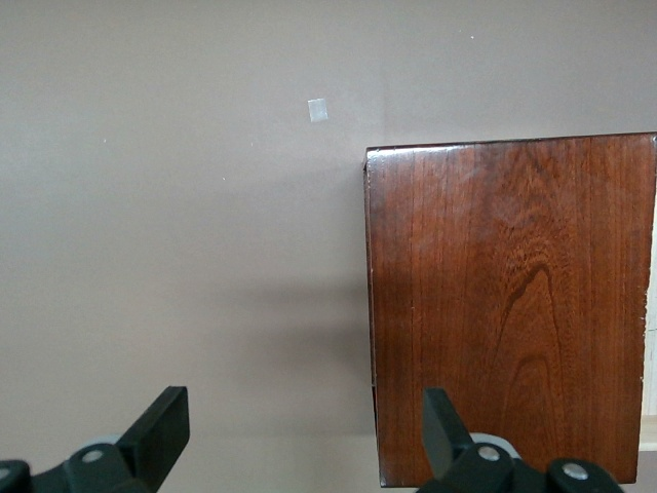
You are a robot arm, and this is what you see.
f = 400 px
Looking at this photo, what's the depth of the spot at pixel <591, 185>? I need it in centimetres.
35.6 centimetres

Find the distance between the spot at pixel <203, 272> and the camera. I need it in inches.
23.7 inches

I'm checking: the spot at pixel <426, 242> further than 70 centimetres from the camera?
no

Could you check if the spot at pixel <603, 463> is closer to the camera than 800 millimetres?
yes

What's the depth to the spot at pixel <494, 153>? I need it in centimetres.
35.5 centimetres

